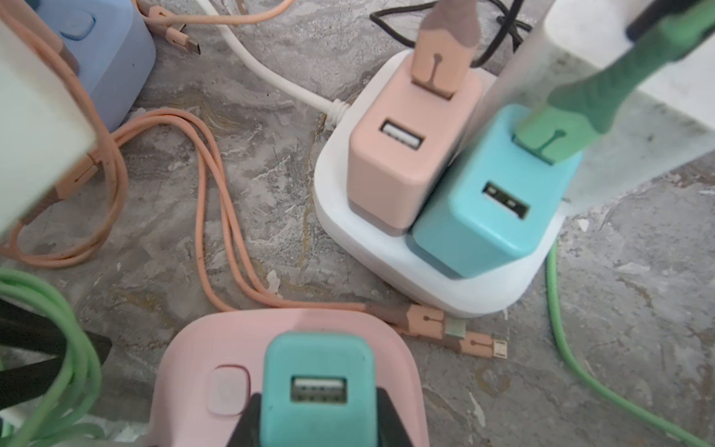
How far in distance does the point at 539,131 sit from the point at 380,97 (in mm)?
42

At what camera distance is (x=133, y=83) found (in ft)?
0.54

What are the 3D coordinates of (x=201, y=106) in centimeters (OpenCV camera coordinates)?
(-8.8, -6.1, 17.6)

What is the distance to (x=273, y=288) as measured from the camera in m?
0.16

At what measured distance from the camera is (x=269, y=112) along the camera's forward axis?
7.09 inches

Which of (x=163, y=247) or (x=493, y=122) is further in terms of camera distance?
(x=163, y=247)

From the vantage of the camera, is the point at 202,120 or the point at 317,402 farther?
the point at 202,120

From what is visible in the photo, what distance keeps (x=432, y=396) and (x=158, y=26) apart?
0.767ft

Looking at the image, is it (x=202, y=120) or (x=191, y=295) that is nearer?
(x=191, y=295)

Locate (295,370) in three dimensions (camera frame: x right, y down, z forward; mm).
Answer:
(-14, 30, 74)

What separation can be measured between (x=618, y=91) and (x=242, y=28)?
0.619 ft

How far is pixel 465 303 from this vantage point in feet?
0.44

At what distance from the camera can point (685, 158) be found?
10.5 centimetres

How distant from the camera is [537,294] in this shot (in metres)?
0.17

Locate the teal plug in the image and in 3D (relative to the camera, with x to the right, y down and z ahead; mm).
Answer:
(318, 357), at (-9, 28, 75)

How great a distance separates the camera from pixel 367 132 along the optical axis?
3.79 inches

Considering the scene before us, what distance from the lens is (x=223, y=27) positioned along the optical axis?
0.610 ft

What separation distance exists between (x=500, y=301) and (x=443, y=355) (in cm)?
3.9
